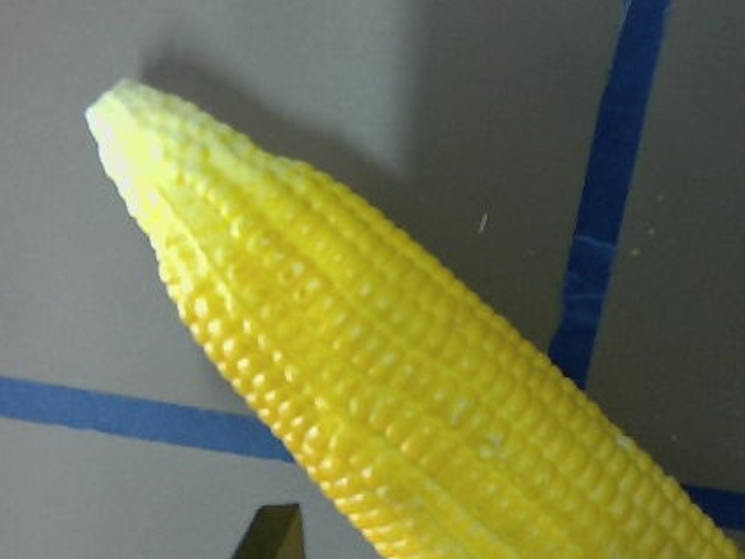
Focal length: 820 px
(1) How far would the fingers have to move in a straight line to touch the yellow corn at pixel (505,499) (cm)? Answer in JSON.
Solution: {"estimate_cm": 1.1}
